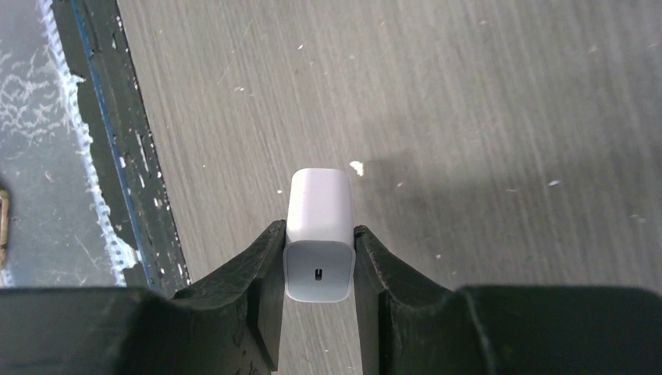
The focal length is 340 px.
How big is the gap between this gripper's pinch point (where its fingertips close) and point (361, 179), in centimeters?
6.3

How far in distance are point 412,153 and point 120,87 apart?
0.928 ft

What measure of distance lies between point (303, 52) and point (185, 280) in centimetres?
22.9

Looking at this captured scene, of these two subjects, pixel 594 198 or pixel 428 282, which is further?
pixel 594 198

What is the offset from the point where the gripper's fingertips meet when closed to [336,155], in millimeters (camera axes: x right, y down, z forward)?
(9, -40, 59)

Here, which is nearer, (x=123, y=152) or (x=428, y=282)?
(x=428, y=282)

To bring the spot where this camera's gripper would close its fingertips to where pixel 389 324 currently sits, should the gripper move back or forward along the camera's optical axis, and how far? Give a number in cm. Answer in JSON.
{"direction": "back", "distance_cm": 9.1}

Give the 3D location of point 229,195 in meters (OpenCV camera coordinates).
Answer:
(-0.075, 0.003, 0.262)

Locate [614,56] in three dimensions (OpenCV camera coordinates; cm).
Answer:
(11.6, -5.5, 13.5)

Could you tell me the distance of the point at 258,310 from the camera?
0.090 meters

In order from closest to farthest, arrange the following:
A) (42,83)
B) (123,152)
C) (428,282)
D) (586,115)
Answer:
(428,282) → (586,115) → (123,152) → (42,83)

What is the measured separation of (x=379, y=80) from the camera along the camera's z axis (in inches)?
7.34

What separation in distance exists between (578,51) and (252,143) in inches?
7.48

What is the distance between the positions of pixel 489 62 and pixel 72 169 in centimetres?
43.0

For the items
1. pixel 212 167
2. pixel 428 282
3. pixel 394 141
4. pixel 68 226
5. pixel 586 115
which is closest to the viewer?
pixel 428 282

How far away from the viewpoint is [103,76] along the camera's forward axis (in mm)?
323

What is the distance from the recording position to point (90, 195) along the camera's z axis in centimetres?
37.1

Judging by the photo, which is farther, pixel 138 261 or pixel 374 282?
pixel 138 261

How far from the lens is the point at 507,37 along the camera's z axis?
0.152m

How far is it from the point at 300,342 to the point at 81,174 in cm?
31.1

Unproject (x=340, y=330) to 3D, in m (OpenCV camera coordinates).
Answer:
(0.009, 0.094, 0.228)

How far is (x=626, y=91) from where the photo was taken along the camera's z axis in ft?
0.443

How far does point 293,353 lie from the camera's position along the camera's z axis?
0.255 meters

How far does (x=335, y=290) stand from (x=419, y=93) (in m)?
0.109

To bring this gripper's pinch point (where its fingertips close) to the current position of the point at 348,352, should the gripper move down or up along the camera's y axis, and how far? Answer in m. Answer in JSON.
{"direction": "down", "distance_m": 0.091}

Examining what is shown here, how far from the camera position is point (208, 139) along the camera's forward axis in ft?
0.867

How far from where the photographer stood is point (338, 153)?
0.207 metres
